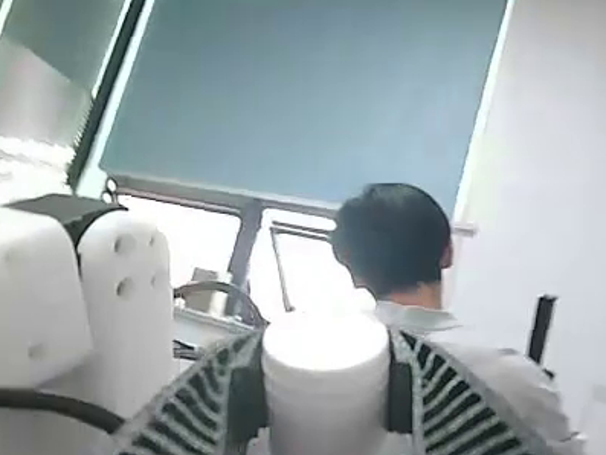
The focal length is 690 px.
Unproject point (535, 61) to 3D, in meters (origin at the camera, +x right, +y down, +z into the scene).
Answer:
(0.707, -0.508, 2.043)

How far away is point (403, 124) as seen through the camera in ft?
7.236

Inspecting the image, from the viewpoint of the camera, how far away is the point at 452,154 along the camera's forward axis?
209.3 cm

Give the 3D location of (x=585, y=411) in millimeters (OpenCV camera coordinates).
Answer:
(732, 480, 1718)

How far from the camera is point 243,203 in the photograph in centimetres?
244.9

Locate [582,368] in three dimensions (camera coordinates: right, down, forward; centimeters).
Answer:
(73.7, 37.5, 174.8)

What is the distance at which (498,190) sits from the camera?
6.546 feet

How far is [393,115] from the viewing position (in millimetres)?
2235

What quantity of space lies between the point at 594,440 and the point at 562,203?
0.645m

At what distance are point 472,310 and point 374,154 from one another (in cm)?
60.8

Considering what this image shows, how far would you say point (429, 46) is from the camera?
2.245 metres

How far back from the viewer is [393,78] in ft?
7.468

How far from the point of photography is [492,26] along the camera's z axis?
215.1 centimetres

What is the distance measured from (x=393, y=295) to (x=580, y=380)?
1051 mm

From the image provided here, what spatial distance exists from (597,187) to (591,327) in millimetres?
393

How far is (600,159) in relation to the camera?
1.859m
